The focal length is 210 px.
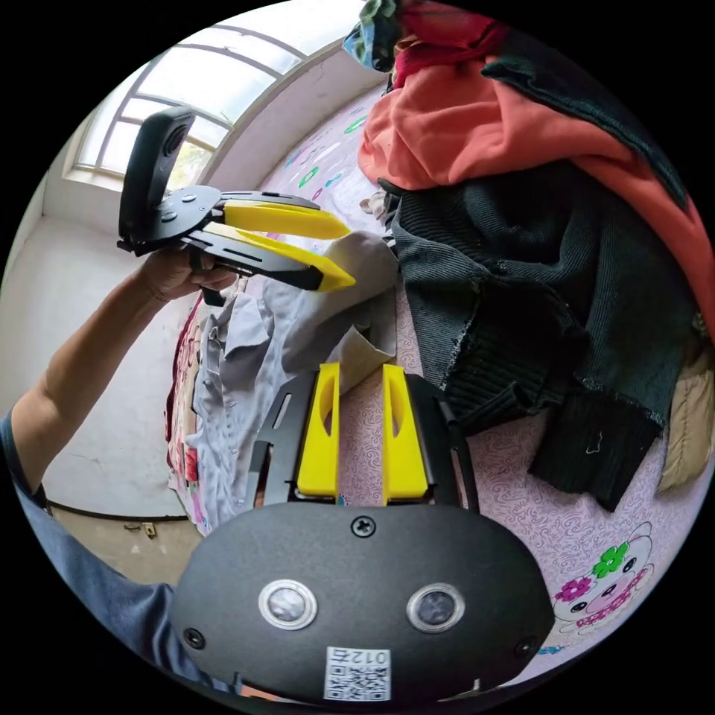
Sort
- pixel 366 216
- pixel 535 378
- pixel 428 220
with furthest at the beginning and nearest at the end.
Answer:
pixel 366 216 → pixel 428 220 → pixel 535 378

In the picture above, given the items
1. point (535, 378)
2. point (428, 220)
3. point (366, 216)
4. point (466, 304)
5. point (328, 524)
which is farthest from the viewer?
point (366, 216)

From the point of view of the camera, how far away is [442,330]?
0.507 ft

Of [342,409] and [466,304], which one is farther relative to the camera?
[342,409]

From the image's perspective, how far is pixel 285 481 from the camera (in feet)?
0.197

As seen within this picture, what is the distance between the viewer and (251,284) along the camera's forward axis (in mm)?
521

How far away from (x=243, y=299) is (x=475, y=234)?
436 mm

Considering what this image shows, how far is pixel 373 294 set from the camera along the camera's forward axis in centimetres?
21.7

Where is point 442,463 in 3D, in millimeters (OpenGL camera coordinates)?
(29, -36, -66)

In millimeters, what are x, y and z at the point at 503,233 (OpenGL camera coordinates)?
(111, 99, -118)

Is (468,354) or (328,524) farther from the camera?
(468,354)

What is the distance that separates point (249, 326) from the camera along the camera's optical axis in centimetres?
34.7

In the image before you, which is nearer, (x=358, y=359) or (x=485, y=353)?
(x=485, y=353)

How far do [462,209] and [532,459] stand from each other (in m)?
0.217

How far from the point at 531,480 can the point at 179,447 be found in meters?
1.257

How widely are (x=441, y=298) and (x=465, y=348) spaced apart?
4.6 centimetres

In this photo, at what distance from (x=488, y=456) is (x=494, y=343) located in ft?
0.281

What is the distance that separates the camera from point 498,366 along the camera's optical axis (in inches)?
4.91

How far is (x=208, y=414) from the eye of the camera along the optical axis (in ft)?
1.593

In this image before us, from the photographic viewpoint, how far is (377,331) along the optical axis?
0.722 ft

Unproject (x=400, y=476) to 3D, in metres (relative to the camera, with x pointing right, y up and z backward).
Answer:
(0.014, -0.038, -0.064)

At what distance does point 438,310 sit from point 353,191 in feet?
1.138

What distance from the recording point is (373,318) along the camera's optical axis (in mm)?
227
